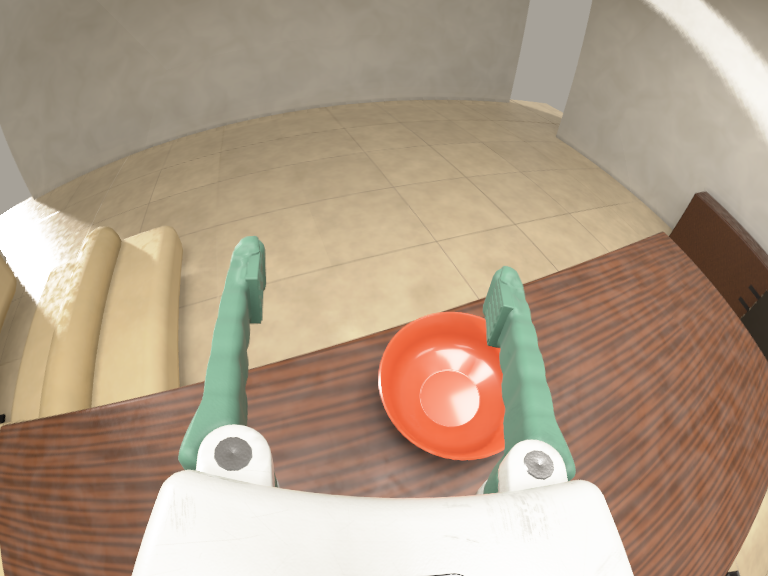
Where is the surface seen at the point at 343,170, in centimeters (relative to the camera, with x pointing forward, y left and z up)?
(227.0, 30.0, 87.0)

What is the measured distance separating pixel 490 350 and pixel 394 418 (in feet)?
0.549

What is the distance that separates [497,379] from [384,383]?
15.4cm

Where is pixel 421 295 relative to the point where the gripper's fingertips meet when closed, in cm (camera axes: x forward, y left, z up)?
(134.2, -18.0, -4.2)

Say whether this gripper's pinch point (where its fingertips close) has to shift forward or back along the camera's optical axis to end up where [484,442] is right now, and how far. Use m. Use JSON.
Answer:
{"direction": "forward", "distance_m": 0.150}

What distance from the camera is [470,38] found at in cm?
316.0

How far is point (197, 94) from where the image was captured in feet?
8.480

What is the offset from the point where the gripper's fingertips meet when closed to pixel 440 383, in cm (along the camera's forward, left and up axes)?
(21.8, -7.4, -12.9)

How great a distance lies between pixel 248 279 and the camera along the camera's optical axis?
0.131 m

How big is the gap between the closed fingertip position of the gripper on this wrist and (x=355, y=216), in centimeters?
177.9

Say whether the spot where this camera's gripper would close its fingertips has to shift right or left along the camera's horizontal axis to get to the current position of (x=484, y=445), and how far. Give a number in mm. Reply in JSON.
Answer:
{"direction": "right", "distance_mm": 115}

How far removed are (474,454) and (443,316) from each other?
0.565ft

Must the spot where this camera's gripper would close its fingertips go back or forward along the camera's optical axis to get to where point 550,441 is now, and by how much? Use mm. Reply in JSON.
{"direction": "back", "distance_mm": 98}

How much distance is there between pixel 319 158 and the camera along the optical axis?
2395 millimetres

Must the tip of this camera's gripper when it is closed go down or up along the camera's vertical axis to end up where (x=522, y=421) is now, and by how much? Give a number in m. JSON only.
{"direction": "down", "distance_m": 0.050}

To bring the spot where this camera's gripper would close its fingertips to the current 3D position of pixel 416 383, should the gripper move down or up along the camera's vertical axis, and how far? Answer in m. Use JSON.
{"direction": "down", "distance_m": 0.126}

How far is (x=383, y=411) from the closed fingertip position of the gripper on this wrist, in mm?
253

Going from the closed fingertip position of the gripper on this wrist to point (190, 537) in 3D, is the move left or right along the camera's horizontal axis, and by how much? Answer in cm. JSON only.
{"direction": "left", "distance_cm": 3.0}

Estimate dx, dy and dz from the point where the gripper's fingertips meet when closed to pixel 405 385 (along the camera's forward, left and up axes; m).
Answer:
(0.205, -0.029, -0.126)

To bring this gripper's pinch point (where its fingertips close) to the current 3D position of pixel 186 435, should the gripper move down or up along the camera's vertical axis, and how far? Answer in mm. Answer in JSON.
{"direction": "down", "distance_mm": 44}
